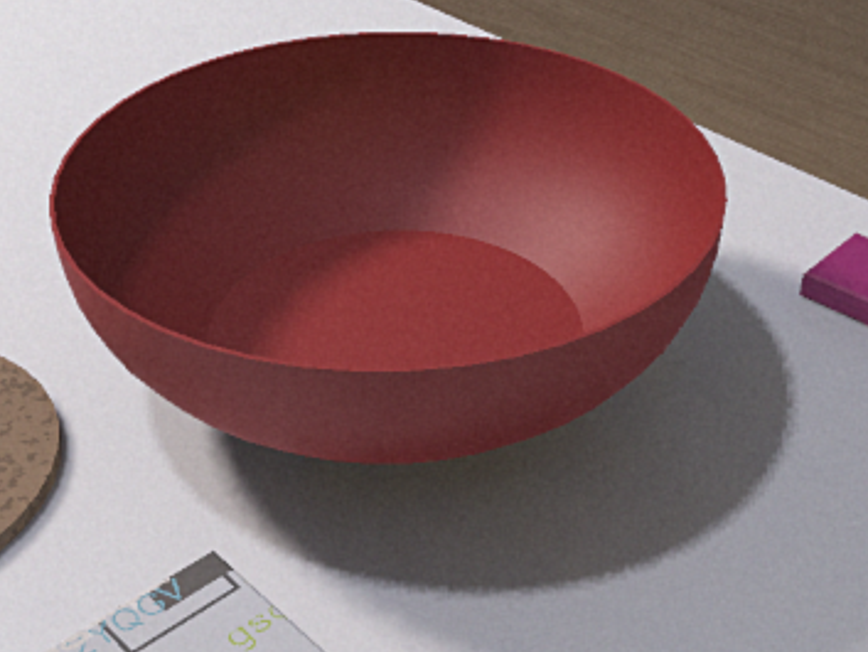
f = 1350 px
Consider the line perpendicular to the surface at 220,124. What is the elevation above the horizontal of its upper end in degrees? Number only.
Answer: 18
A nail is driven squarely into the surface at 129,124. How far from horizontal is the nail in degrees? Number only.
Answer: 4
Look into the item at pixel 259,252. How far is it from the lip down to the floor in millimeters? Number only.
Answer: 45
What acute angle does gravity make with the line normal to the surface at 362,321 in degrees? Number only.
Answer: 0
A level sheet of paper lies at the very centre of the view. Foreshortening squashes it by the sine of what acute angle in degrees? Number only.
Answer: 36
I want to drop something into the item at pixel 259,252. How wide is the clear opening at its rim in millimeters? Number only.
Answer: 147
